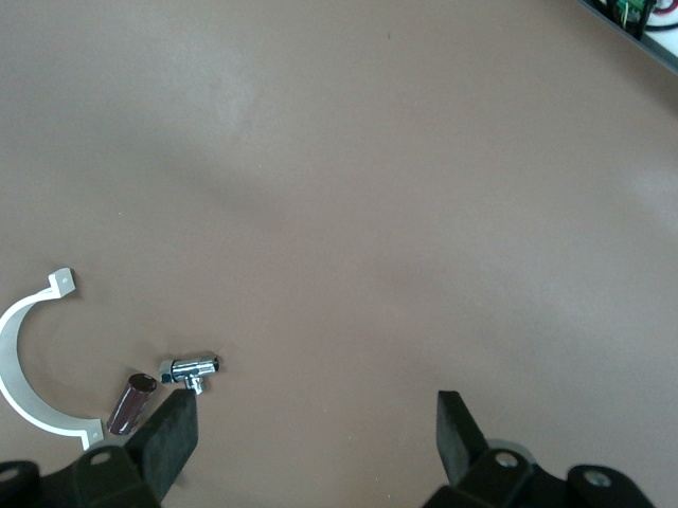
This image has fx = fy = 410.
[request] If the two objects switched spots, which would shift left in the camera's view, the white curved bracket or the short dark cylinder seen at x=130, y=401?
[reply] The short dark cylinder.
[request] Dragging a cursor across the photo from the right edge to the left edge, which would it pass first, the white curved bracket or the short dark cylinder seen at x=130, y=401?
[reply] The short dark cylinder.
